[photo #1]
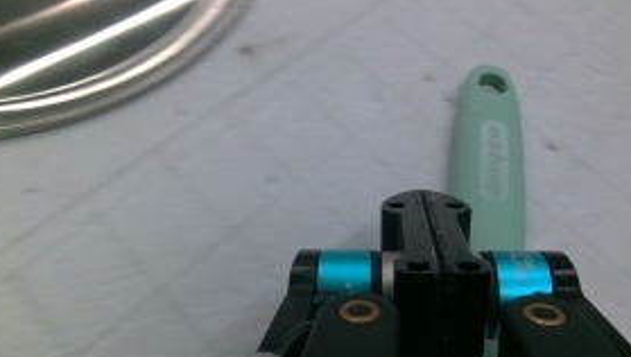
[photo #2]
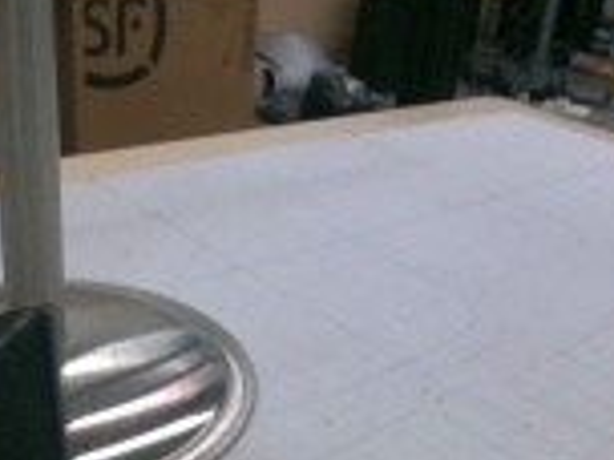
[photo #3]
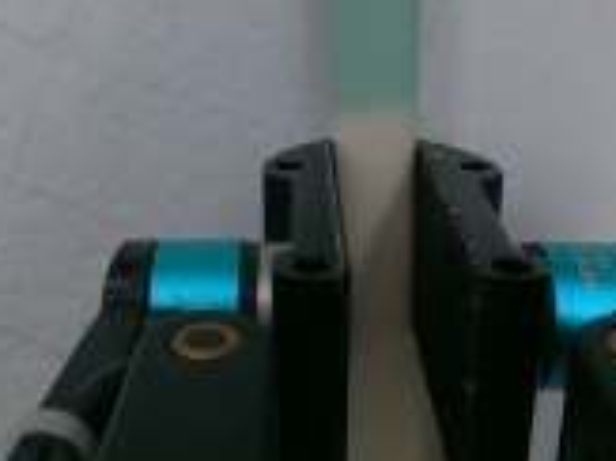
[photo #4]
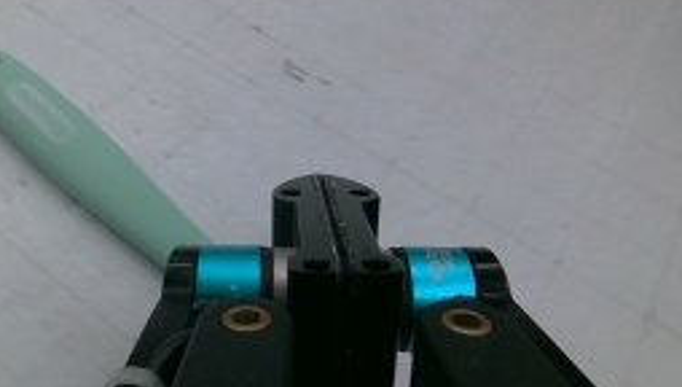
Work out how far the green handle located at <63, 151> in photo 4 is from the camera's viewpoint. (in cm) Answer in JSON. {"answer_cm": 13.6}
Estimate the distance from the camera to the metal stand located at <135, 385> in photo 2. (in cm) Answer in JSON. {"answer_cm": 29.8}
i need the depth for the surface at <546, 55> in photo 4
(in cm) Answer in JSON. {"answer_cm": 20.3}
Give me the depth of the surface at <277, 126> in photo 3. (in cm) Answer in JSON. {"answer_cm": 11.0}
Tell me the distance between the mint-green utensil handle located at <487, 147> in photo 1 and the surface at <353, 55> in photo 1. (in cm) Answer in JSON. {"answer_cm": 4.9}
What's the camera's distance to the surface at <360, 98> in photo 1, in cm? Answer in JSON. {"answer_cm": 13.6}
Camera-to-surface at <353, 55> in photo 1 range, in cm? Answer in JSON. {"answer_cm": 14.5}
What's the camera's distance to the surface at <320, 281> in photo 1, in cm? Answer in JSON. {"answer_cm": 8.0}
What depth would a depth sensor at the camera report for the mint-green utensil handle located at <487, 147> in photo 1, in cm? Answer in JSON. {"answer_cm": 12.1}
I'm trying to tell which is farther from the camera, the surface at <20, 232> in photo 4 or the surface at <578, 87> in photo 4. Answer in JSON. {"answer": "surface at <578, 87> in photo 4"}
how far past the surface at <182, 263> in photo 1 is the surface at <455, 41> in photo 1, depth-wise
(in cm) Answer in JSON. {"answer_cm": 3.8}
